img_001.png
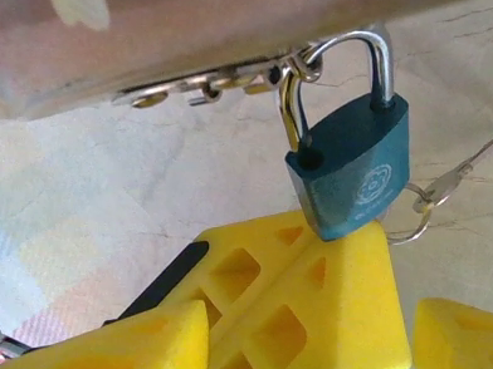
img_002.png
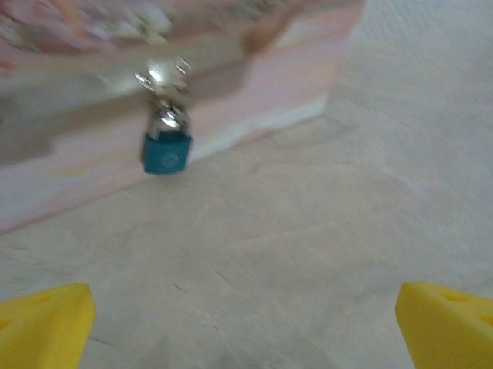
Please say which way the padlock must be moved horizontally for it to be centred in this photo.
right
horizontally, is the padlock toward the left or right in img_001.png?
right
